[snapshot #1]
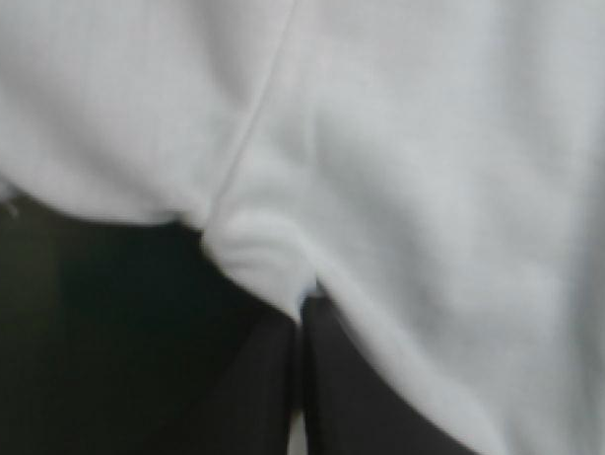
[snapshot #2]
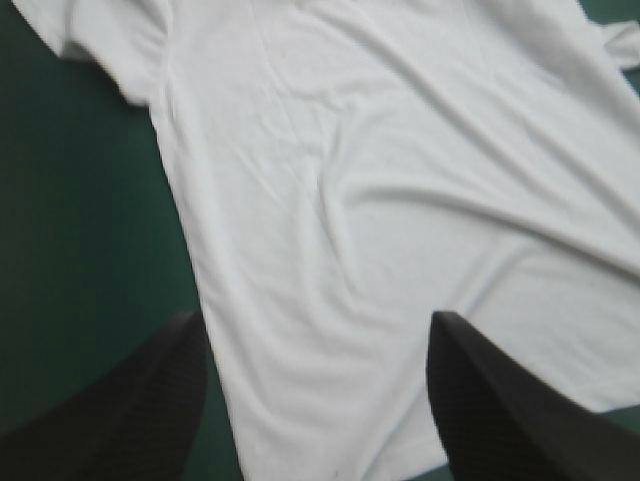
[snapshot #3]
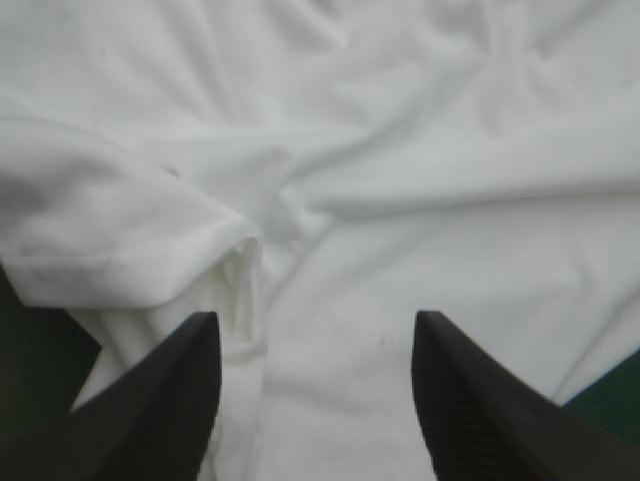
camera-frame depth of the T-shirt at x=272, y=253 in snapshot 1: 0.118 m
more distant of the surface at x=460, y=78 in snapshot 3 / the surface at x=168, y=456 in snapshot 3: the surface at x=460, y=78 in snapshot 3
